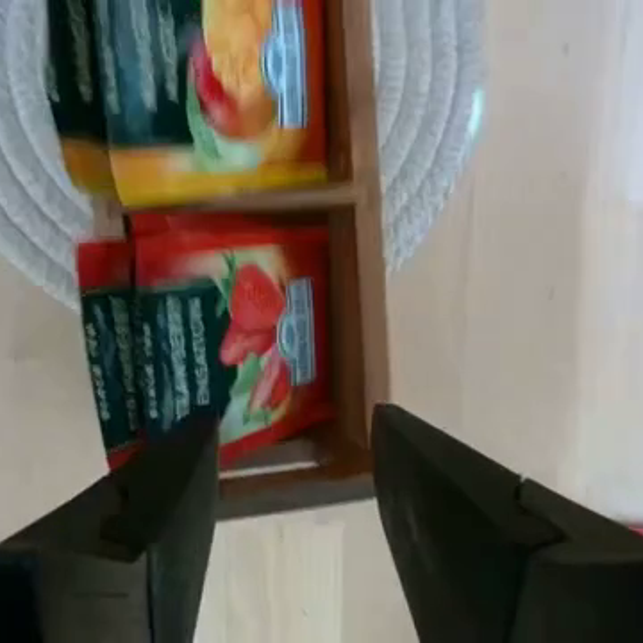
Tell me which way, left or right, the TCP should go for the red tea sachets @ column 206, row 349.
Left.

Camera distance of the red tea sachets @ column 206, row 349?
Around 159 millimeters.

